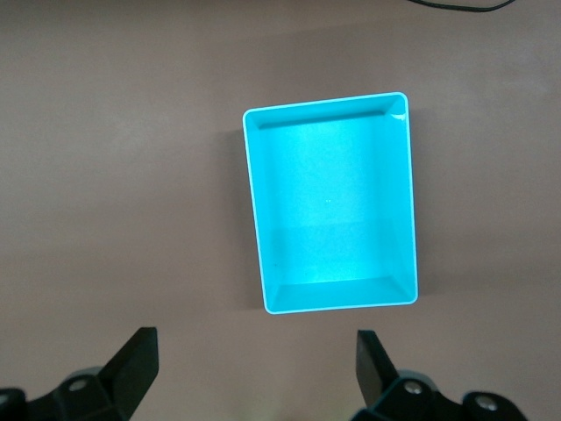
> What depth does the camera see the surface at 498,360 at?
0.645 m
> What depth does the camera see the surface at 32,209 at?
0.661 m
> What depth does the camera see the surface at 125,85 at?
0.617 m
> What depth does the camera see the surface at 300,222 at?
0.632 m
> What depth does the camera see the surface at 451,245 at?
0.620 m
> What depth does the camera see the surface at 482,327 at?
0.638 m
